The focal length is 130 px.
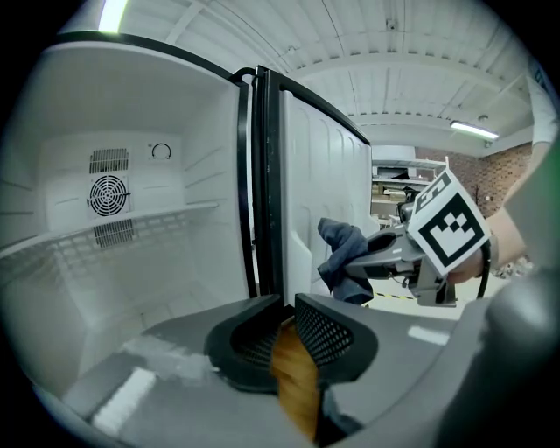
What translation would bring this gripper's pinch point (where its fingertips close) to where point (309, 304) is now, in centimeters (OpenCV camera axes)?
(1.0, 0.3, -2.1)

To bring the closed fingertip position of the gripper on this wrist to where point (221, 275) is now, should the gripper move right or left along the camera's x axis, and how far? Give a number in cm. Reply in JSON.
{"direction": "left", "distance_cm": 13.4}

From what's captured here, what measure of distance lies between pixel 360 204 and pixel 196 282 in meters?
0.521

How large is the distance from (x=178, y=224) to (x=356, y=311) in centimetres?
37.6

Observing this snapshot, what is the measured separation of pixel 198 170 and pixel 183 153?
0.330 feet

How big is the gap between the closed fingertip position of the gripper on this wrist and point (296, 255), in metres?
0.085

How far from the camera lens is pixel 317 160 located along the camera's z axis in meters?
0.231

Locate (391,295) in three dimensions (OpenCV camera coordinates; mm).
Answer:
(1164, 739, 1114)

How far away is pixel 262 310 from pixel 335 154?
0.313 m

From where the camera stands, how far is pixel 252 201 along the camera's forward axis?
0.177 m

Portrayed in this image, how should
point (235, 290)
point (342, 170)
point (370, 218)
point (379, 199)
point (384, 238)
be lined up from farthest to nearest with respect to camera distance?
1. point (379, 199)
2. point (370, 218)
3. point (342, 170)
4. point (235, 290)
5. point (384, 238)

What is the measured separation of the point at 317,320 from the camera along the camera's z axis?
0.079m

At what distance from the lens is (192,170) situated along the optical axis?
0.230 metres

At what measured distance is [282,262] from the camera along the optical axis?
0.661 feet

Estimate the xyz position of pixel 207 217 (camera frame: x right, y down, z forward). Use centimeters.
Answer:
(-14.3, -1.9, 22.5)

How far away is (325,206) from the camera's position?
0.867ft

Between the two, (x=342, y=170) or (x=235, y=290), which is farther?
(x=342, y=170)

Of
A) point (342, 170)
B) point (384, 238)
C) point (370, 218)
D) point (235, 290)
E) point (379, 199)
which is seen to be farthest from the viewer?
point (379, 199)

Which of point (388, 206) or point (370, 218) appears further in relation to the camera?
point (388, 206)

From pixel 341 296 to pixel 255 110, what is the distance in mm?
298

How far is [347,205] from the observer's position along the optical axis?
322 mm

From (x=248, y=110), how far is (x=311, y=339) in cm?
28.1

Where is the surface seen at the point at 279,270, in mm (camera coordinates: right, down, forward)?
(-8, 67, 200)

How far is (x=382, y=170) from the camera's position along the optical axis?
2.337m

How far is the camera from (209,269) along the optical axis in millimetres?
266

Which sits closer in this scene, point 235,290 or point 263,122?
point 263,122

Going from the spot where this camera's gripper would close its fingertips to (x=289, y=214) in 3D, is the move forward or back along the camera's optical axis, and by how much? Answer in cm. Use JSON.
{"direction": "forward", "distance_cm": 7.9}
